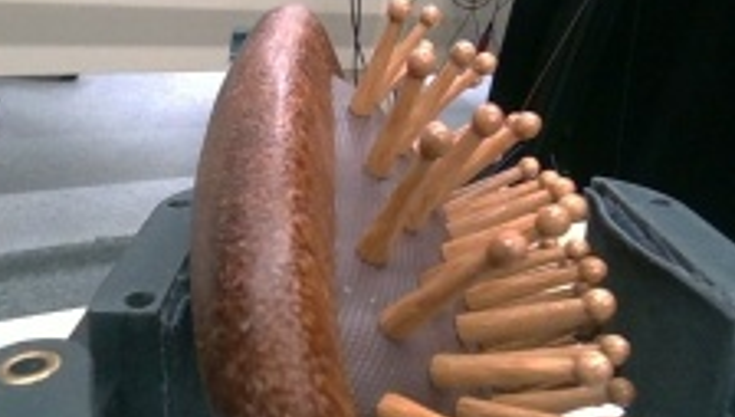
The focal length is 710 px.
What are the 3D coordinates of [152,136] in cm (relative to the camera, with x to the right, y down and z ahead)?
(-54.1, -18.2, 176.5)

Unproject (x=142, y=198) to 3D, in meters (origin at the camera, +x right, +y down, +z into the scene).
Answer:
(-0.490, -0.022, 1.531)

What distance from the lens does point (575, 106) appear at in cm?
140.1

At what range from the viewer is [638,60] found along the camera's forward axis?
138.3cm

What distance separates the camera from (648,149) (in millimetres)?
1495

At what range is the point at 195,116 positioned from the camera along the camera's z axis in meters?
1.902

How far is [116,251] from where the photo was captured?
136.6cm

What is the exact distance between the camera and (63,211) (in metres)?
1.425

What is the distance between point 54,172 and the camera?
1535mm

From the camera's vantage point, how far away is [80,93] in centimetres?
186.8

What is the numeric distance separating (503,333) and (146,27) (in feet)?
4.309

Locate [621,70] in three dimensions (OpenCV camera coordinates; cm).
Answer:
(49.1, -26.7, 139.2)

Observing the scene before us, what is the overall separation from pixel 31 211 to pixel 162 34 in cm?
45.2

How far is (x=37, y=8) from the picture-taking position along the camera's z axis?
1172 millimetres
